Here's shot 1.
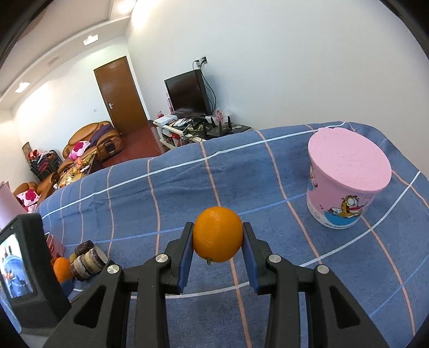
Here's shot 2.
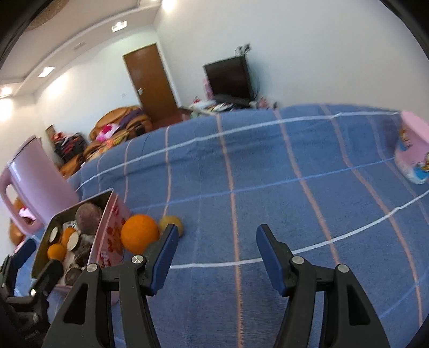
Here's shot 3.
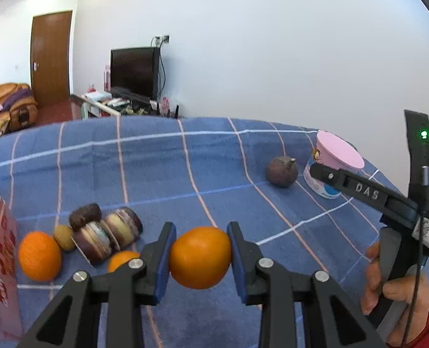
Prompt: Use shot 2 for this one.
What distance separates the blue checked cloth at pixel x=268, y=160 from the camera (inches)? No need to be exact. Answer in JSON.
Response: {"answer_in": 8}

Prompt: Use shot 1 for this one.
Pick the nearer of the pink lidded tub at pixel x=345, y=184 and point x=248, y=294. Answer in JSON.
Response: {"answer": "pink lidded tub at pixel x=345, y=184"}

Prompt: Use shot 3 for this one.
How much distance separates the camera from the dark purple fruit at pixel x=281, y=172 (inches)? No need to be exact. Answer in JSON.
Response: {"answer_in": 11}

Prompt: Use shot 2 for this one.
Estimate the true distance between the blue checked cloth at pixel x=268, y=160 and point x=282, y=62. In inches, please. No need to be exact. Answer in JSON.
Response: {"answer_in": 48}

